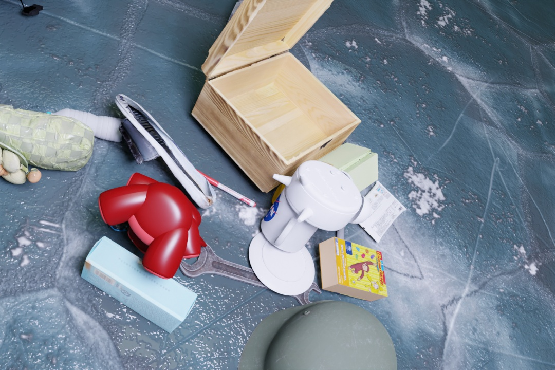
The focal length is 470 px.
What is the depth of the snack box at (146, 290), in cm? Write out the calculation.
Edge pixels: (88, 254), (187, 316)
Physical size ≈ 17.9 cm
Size in pixels = √((187 - 88)² + (316 - 254)²) = 117 px
Depth = focal length × physical size / size in pixels = 470 × 17.9 / 117 = 71.9 cm
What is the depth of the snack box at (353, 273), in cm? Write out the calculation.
Edge pixels: (320, 269), (383, 269)
Physical size ≈ 11.9 cm
Size in pixels = 383 - 320 = 63 px
Depth = focal length × physical size / size in pixels = 470 × 11.9 / 63 = 88.8 cm
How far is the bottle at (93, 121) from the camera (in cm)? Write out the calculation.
Edge pixels: (52, 113), (119, 127)
Physical size ≈ 12.4 cm
Size in pixels = √((119 - 52)² + (127 - 113)²) = 68 px
Depth = focal length × physical size / size in pixels = 470 × 12.4 / 68 = 85.7 cm
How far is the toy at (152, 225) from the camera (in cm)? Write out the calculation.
Edge pixels: (101, 193), (173, 276)
Physical size ≈ 17.2 cm
Size in pixels = √((173 - 101)² + (276 - 193)²) = 110 px
Depth = focal length × physical size / size in pixels = 470 × 17.2 / 110 = 73.5 cm
